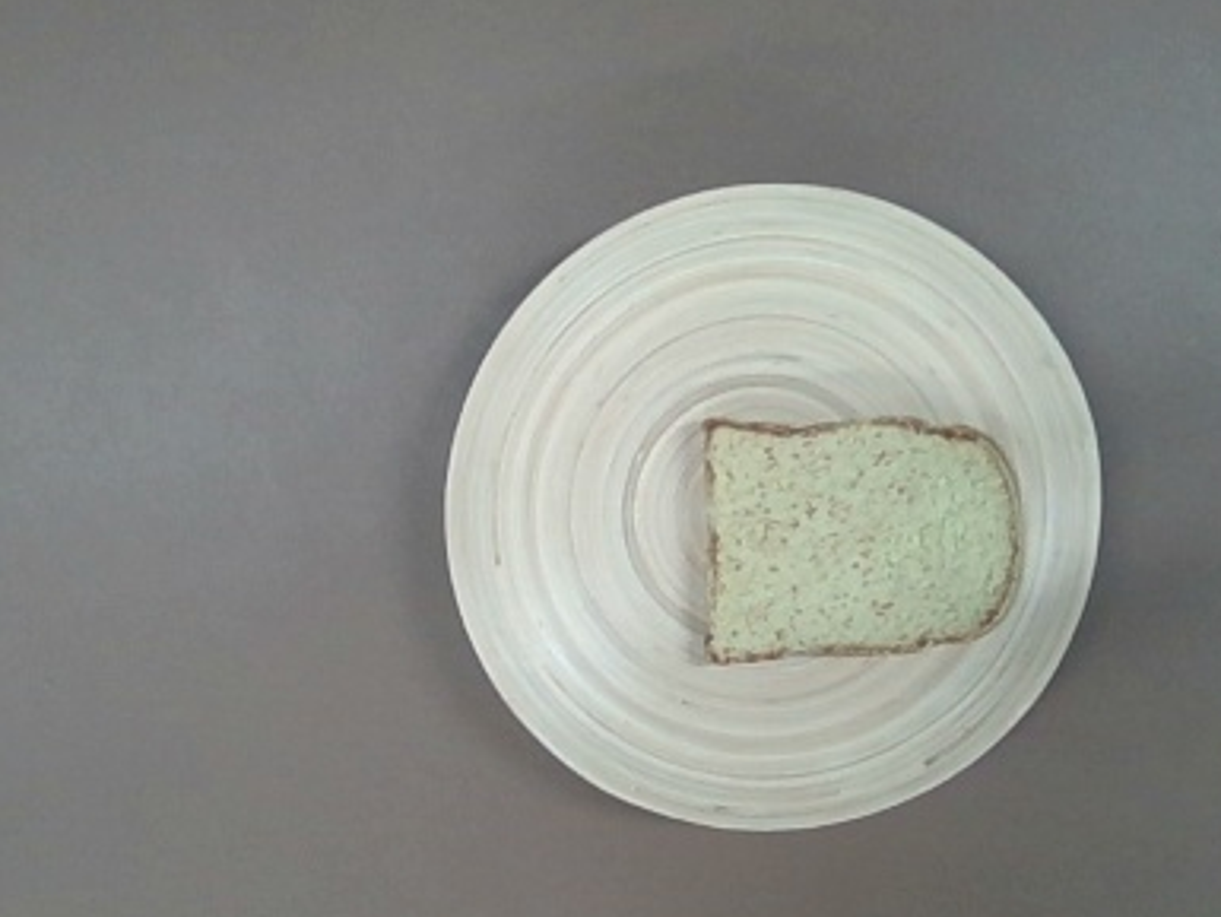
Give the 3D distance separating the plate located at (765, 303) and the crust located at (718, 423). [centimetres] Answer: Taking depth into account, the plate located at (765, 303) and the crust located at (718, 423) are 6.0 centimetres apart.
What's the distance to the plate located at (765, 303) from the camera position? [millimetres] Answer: From the lens, the plate located at (765, 303) is about 577 millimetres away.
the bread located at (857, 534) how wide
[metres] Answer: The physical width of the bread located at (857, 534) comes out to 0.141 metres.
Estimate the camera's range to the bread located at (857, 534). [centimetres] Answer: Relative to the camera, the bread located at (857, 534) sits at a depth of 58.0 centimetres.
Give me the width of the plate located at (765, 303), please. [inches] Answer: The plate located at (765, 303) has a width of 11.9 inches.
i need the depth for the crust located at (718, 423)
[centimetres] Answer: In this image, the depth of the crust located at (718, 423) is roughly 59.1 centimetres.
